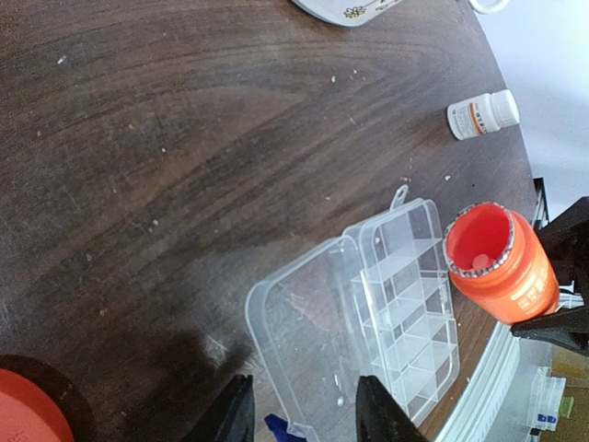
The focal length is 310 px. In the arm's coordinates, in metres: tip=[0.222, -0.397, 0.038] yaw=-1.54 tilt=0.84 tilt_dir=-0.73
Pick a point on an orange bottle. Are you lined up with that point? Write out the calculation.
Orange bottle: pixel (498, 261)
Where the gripper would land if lowered vertically: (263, 370)
Error right in the image ≈ 0.085 m
Error up in the image ≈ 0.042 m
Image right, in the arm's axes = (cos(yaw), sin(yaw)) = (cos(-1.54), sin(-1.54)) = (0.031, -1.000)
Image up, in the arm's axes = (-sin(yaw), cos(yaw)) = (1.000, 0.031)
Move = error right × image right + error up × image up = 0.085 × (0.031, -1.000) + 0.042 × (1.000, 0.031) = (0.045, -0.084) m
New position = tip + move = (0.222, -0.397) + (0.045, -0.084) = (0.267, -0.481) m
Distance to move = √(0.045² + (-0.084)²) = 0.095 m
Lined up (within 0.02 m)? 0.095 ≥ 0.02, so no
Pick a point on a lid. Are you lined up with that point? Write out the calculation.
Lid: pixel (359, 308)
Where the gripper would land if lowered vertically: (263, 370)
Error right in the image ≈ 0.052 m
Error up in the image ≈ 0.022 m
Image right, in the arm's axes = (cos(yaw), sin(yaw)) = (cos(-1.54), sin(-1.54)) = (0.031, -1.000)
Image up, in the arm's axes = (-sin(yaw), cos(yaw)) = (1.000, 0.031)
Move = error right × image right + error up × image up = 0.052 × (0.031, -1.000) + 0.022 × (1.000, 0.031) = (0.024, -0.051) m
New position = tip + move = (0.222, -0.397) + (0.024, -0.051) = (0.246, -0.448) m
Distance to move = √(0.024² + (-0.051)²) = 0.056 m
Lined up (within 0.02 m)? 0.056 ≥ 0.02, so no
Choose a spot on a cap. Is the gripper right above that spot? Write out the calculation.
Cap: pixel (503, 105)
Where the gripper would land if lowered vertically: (263, 370)
Error right in the image ≈ 0.171 m
Error up in the image ≈ 0.164 m
Image right, in the arm's axes = (cos(yaw), sin(yaw)) = (cos(-1.54), sin(-1.54)) = (0.031, -1.000)
Image up, in the arm's axes = (-sin(yaw), cos(yaw)) = (1.000, 0.031)
Move = error right × image right + error up × image up = 0.171 × (0.031, -1.000) + 0.164 × (1.000, 0.031) = (0.169, -0.166) m
New position = tip + move = (0.222, -0.397) + (0.169, -0.166) = (0.391, -0.563) m
Distance to move = √(0.169² + (-0.166)²) = 0.237 m
Lined up (within 0.02 m)? 0.237 ≥ 0.02, so no
